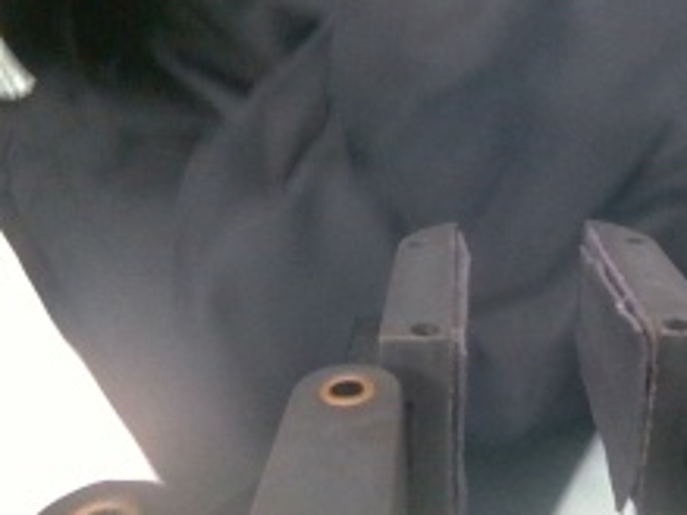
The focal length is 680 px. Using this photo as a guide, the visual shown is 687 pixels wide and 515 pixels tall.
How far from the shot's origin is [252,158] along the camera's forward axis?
0.674 feet

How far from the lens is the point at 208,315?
183mm

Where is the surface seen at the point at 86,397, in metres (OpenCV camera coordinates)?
(-0.064, 0.035, 0.187)

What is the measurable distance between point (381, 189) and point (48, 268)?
0.101 metres

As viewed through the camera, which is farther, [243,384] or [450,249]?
[243,384]

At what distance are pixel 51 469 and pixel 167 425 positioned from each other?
0.030 m

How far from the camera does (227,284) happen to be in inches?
7.27

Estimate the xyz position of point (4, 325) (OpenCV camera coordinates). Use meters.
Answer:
(-0.094, 0.019, 0.211)

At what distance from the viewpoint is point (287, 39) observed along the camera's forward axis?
0.742 ft

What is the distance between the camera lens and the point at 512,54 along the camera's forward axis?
0.642ft

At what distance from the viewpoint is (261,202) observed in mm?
197

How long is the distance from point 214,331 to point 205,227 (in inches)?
1.27

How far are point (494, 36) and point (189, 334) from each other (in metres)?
0.122

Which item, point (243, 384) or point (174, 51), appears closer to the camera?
point (243, 384)

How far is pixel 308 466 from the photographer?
0.201ft

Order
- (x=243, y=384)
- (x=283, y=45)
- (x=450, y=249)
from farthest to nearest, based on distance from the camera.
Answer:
(x=283, y=45)
(x=243, y=384)
(x=450, y=249)

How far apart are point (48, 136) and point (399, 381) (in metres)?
0.210

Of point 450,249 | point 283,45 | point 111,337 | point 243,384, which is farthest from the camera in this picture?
point 283,45

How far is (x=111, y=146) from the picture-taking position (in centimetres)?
23.4

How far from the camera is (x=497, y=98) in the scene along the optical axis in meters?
0.190

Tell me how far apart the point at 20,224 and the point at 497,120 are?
0.494ft

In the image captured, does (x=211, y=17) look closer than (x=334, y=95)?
No

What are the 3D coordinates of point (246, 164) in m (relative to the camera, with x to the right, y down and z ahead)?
(-0.027, -0.027, 0.205)
